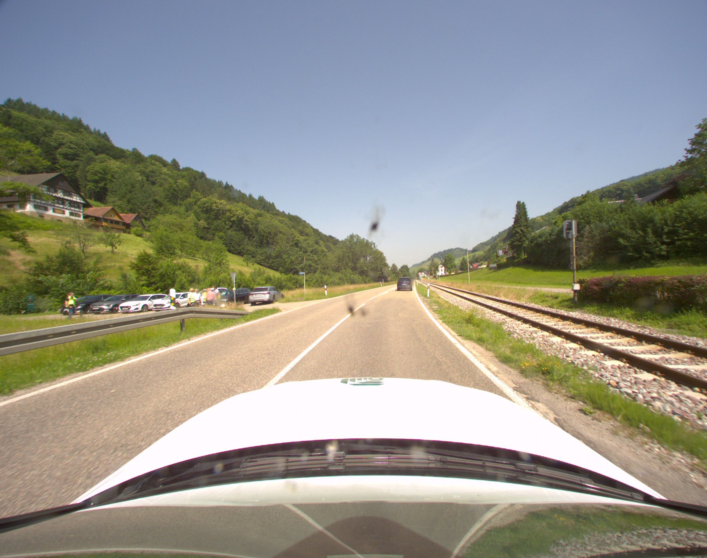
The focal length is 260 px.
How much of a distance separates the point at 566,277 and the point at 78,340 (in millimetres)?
55114

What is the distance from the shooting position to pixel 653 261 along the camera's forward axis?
37429 millimetres

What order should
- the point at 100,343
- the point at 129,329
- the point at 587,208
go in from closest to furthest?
1. the point at 129,329
2. the point at 100,343
3. the point at 587,208

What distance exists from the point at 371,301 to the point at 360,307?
3428mm

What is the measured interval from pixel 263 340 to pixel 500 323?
283 inches

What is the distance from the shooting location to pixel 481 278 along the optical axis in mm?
70176

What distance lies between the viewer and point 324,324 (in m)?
9.31

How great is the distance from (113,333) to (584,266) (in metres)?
58.8

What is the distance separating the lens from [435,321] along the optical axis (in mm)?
9496

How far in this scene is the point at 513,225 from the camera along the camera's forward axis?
79.0 m

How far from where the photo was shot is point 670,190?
156 ft

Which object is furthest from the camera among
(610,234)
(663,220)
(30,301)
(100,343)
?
(610,234)

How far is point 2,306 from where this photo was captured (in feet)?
79.9

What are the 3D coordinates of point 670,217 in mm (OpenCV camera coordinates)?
(42847, -8216, 36327)

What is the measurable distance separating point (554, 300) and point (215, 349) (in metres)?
17.7

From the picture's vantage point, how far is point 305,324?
947cm

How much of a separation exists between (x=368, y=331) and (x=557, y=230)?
64.4 m

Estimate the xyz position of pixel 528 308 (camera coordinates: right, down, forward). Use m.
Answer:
(7.98, 1.45, 12.42)

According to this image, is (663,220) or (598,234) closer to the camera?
(663,220)

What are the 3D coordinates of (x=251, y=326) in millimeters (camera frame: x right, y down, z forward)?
(-3617, 1652, 8945)

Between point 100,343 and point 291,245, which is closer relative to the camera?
point 100,343

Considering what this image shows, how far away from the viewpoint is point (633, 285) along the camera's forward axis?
32.7 ft

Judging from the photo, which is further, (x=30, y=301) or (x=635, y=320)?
(x=30, y=301)
